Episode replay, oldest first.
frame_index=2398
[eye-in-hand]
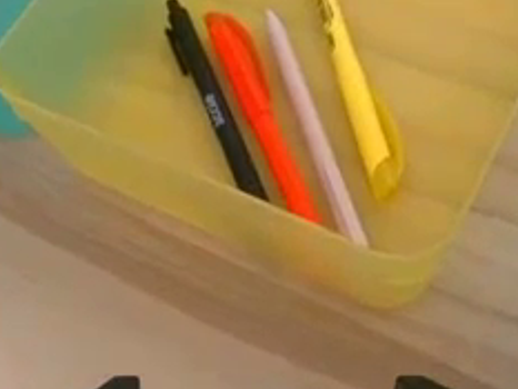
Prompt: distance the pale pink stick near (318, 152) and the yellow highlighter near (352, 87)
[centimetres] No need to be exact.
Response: 3 centimetres.

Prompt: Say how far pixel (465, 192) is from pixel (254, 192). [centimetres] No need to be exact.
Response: 9 centimetres.

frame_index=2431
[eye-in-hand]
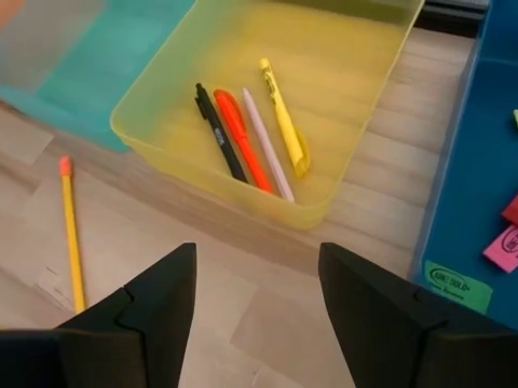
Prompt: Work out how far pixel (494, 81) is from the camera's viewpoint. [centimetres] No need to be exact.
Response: 32 centimetres.

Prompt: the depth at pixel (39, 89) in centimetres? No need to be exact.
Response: 40 centimetres.

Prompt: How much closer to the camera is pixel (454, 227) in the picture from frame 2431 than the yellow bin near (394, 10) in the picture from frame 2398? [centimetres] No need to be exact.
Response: 8 centimetres.

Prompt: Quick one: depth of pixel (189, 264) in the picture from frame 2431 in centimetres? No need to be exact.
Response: 9 centimetres.

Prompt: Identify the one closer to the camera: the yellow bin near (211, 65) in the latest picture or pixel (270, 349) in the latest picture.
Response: Pixel (270, 349) in the latest picture.

